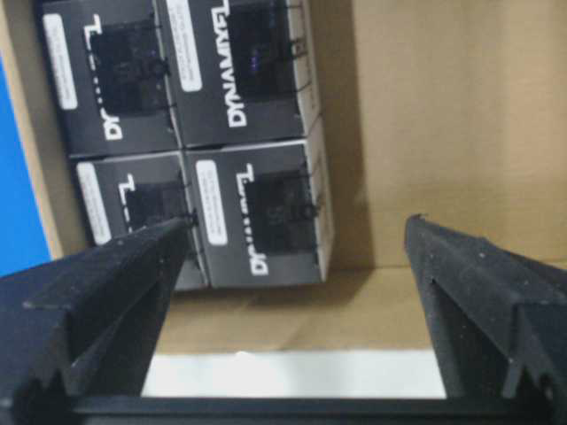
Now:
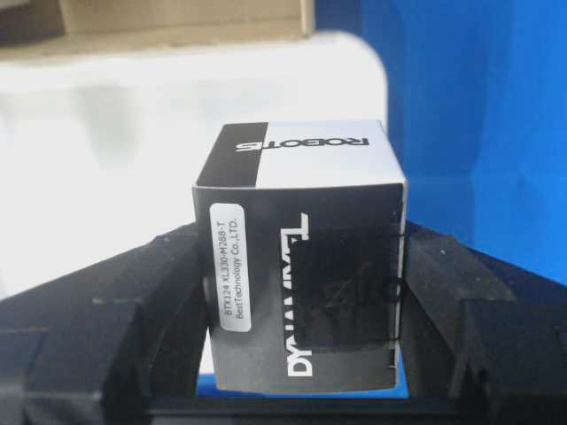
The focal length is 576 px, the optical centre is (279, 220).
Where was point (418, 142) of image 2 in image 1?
out of view
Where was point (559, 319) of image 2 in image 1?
on the gripper
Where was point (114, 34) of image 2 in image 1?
[336, 283]
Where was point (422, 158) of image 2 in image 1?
out of view
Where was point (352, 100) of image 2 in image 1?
out of view
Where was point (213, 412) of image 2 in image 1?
on the gripper
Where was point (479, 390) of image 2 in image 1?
on the gripper
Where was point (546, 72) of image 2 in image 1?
out of view
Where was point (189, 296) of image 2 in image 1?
on the gripper
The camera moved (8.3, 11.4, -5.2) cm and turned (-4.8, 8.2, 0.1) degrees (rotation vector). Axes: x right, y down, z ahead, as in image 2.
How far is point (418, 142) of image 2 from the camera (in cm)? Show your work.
In image 1: out of view, so can't triangulate
Estimated depth ≈ 36.7 cm
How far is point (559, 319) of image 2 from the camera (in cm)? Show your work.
In image 1: it moves with the camera, so can't triangulate
Estimated depth ≈ 8.4 cm
